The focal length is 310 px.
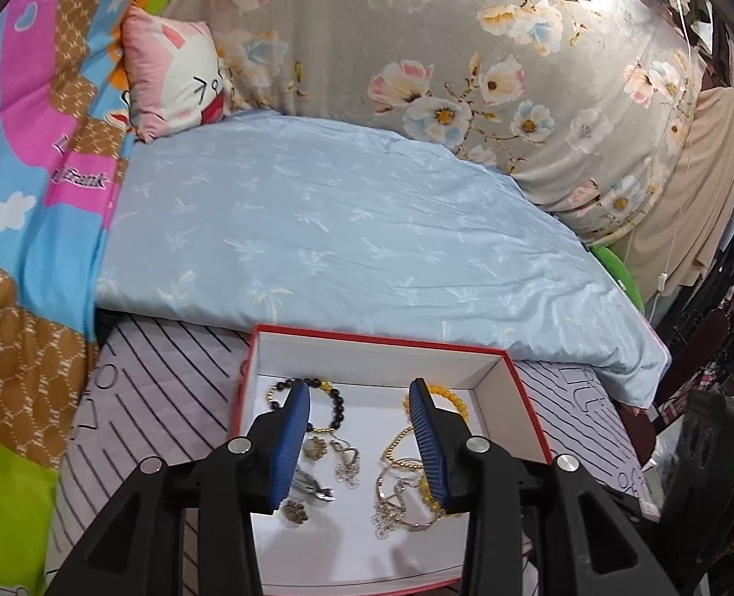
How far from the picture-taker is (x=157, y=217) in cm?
30.6

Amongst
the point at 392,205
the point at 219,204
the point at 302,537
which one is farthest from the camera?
the point at 392,205

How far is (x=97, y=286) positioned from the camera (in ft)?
0.698

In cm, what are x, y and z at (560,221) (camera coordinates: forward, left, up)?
(104.2, -78.0, 31.0)

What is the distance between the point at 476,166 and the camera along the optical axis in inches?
38.58

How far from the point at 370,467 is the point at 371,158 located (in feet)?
2.306

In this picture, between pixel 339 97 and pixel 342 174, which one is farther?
pixel 339 97

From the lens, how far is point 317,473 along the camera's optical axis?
0.663ft

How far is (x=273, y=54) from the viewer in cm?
65.9

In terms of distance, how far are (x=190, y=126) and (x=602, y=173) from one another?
133.8cm

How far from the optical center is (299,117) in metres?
0.811

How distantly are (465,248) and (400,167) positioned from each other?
0.371 m

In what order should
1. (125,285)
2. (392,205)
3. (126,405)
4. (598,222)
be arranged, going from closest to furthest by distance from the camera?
(126,405) < (125,285) < (392,205) < (598,222)

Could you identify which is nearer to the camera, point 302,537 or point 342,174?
point 302,537

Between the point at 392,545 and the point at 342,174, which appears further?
the point at 342,174

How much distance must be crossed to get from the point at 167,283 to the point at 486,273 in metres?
0.419

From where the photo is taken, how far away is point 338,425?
235 mm

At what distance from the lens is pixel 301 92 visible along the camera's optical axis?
772mm

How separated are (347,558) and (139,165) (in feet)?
2.003

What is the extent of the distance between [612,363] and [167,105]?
1.039 m

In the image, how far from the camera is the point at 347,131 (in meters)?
0.817

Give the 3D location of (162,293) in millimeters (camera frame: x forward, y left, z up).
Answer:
(235, 183, 5)

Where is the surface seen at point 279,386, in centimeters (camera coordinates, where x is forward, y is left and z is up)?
(24.4, 7.3, -7.4)
